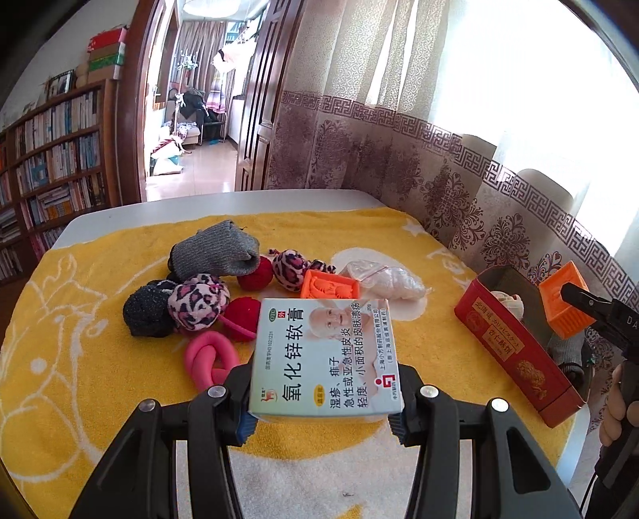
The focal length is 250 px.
What depth does the camera see the red container at (515,351) at in cm? Number only.
22
What depth does the camera see the dark ball at (146,311) at in cm? Number only.
17
What depth does the camera see the white medicine box at (326,355) at in cm? Number only.
8
What depth does the camera see the plastic bag at (385,280) at in cm? Number only.
29
